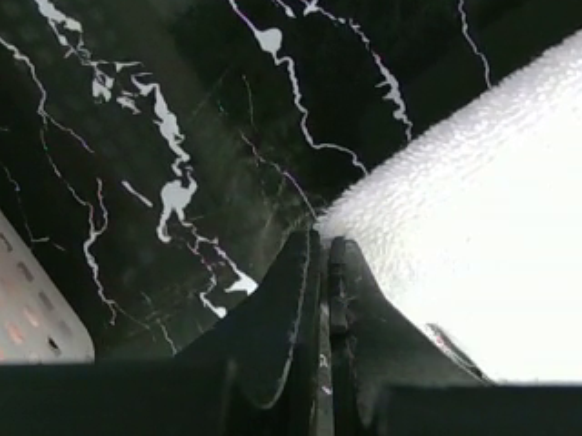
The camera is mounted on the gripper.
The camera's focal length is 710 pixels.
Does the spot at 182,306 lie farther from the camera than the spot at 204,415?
yep
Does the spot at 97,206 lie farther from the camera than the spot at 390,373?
yep
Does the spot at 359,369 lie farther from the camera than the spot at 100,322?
nope
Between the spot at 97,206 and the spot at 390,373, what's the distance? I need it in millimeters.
~164 millimetres
